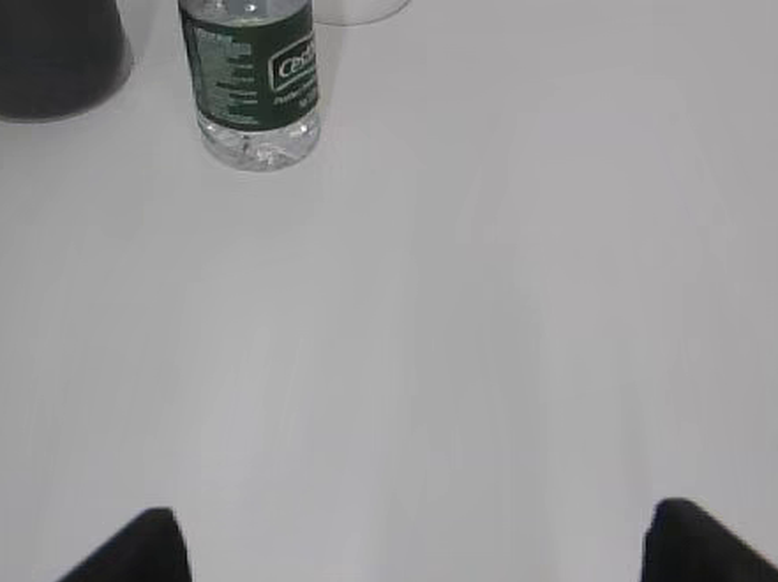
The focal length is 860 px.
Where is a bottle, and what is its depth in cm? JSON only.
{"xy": [253, 52], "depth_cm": 36.0}
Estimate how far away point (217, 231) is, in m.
0.392
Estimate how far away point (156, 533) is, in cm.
10.7
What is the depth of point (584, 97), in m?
0.451
